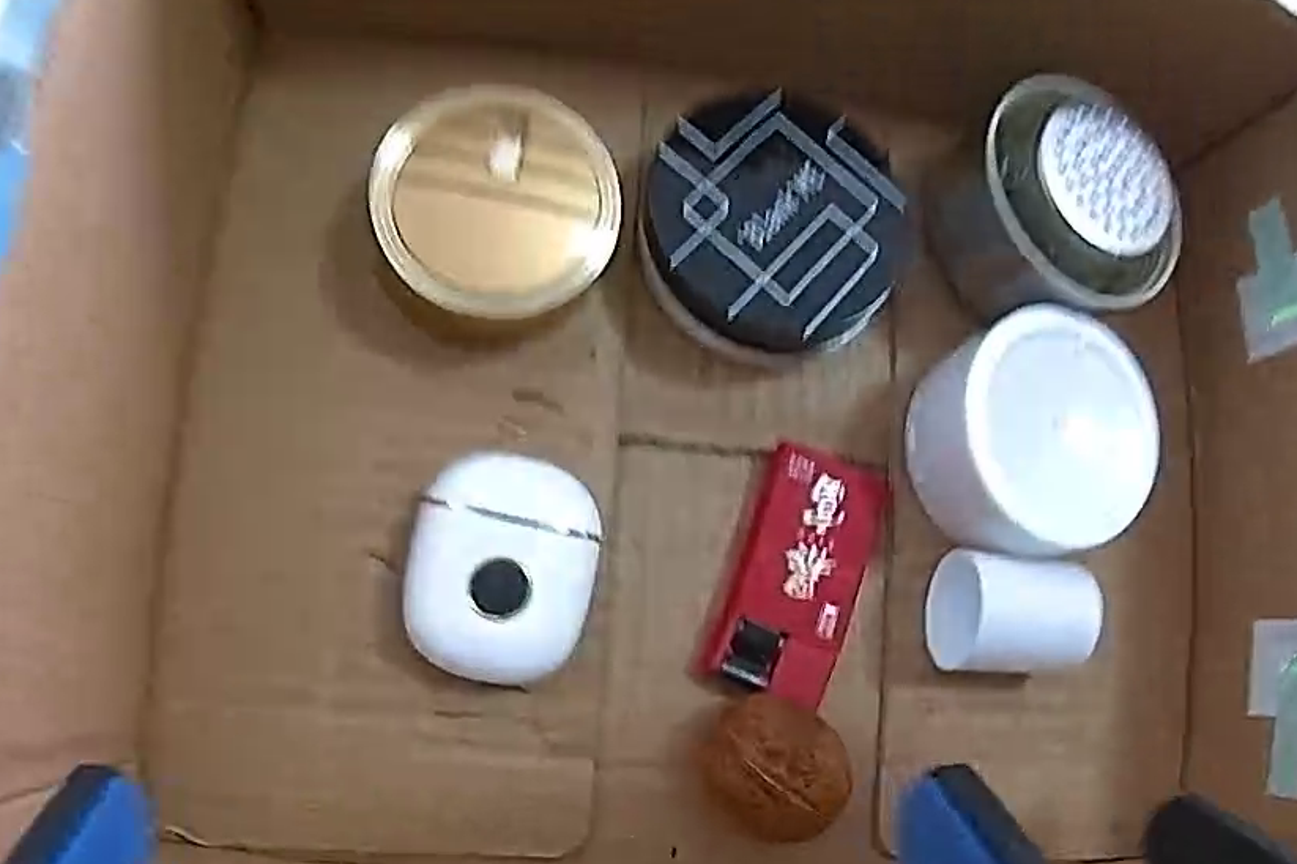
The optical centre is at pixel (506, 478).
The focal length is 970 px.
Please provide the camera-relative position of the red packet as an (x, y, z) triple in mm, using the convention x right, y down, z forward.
75, 12, 246

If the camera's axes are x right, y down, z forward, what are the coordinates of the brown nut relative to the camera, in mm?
63, 66, 222

